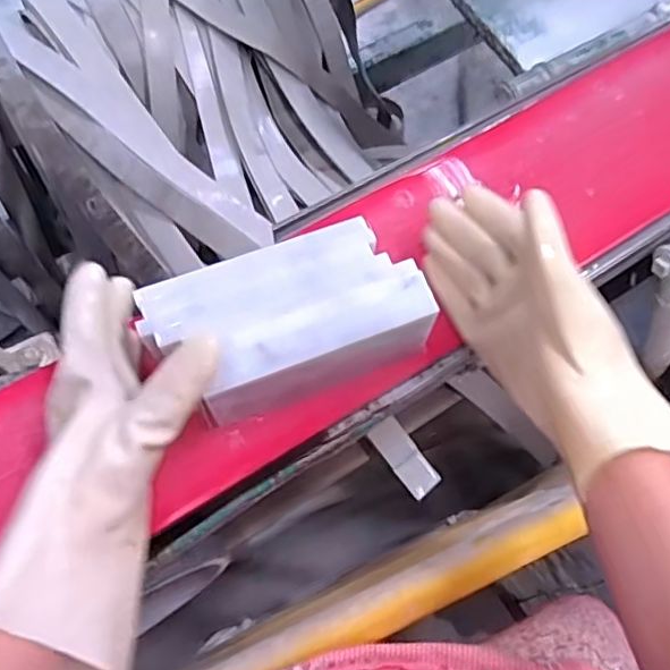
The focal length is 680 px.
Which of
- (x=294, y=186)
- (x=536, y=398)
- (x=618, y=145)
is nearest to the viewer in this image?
(x=536, y=398)

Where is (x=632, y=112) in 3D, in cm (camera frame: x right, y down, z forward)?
(25.6, -19.2, 57.6)

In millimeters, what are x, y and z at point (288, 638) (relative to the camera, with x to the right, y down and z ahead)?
(-33, 216, 490)

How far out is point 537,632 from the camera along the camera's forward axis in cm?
53.1

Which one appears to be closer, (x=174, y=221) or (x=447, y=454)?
(x=174, y=221)

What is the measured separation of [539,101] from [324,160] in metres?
0.368

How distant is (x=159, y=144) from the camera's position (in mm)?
828

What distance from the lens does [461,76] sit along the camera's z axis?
1.585m

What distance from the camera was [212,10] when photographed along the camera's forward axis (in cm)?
90.0

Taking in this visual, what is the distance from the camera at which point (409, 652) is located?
44.2 centimetres

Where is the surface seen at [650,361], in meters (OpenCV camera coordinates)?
(0.309, 0.026, 0.658)

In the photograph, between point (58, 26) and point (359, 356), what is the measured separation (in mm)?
646

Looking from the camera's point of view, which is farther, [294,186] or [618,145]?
[294,186]

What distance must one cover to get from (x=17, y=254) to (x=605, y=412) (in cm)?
80.8

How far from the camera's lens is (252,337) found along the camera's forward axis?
41.4 cm

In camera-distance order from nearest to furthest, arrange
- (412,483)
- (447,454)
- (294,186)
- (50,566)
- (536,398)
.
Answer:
(50,566) → (536,398) → (412,483) → (294,186) → (447,454)

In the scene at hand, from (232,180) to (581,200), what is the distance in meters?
0.464

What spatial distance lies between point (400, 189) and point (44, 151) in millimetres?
493

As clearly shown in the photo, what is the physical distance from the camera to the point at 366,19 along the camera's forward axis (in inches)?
64.90

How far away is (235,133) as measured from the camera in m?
0.879

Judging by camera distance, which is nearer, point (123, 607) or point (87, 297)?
point (123, 607)

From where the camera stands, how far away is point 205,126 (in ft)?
2.933

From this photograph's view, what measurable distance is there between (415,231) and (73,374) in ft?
0.859
